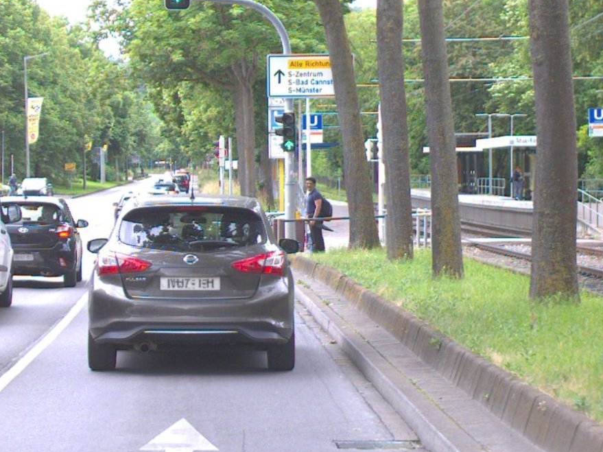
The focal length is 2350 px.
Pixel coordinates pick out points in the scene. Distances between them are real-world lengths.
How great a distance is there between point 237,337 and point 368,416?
112 inches

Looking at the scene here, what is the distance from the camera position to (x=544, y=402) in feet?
44.1

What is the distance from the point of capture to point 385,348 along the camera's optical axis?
21386mm

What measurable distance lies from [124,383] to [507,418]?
5021 mm

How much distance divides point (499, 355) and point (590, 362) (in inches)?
78.0

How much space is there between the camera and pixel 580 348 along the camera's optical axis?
16.3 metres

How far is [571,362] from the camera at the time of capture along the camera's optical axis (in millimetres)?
14759

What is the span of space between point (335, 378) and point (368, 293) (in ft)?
34.3

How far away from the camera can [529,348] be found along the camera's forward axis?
1694 centimetres

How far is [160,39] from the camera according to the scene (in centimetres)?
7414

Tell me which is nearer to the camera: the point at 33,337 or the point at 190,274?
the point at 190,274

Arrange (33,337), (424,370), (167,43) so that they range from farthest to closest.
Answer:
(167,43)
(33,337)
(424,370)

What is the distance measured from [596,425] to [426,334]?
937 cm

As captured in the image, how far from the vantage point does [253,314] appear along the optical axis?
18.9m

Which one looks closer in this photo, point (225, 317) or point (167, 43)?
point (225, 317)

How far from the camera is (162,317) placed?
18.9 meters

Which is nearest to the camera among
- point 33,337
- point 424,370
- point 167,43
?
point 424,370

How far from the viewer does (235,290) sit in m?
19.0

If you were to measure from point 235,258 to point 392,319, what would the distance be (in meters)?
6.15

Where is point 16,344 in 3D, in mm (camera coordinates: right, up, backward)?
(-2905, -1207, -23942)

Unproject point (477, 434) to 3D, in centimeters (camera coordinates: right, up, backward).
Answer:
(103, -121, -1381)

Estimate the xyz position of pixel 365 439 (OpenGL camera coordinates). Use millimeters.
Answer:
(404, -1340, -14825)
